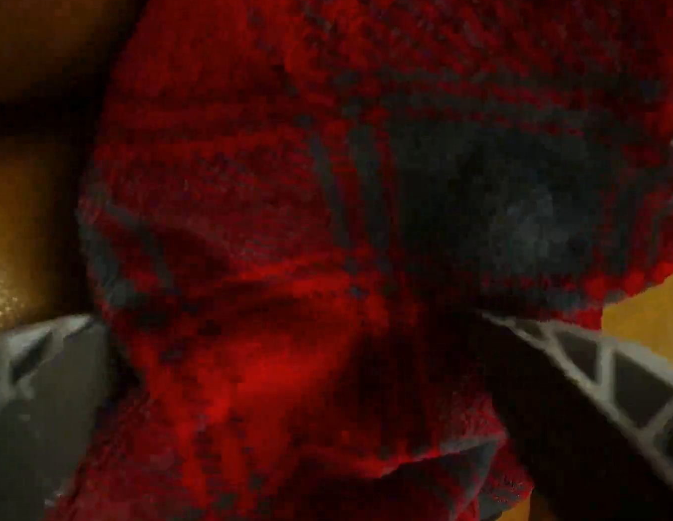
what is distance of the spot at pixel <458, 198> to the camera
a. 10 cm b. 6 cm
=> a
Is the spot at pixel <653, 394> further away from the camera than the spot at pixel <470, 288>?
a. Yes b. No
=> b
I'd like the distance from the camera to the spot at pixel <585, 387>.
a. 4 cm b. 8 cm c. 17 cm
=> b
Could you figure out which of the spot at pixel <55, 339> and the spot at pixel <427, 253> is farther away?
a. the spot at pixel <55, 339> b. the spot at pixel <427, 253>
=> b
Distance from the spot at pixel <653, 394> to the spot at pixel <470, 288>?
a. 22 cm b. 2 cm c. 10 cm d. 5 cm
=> d
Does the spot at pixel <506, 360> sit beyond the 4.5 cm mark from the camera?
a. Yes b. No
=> a
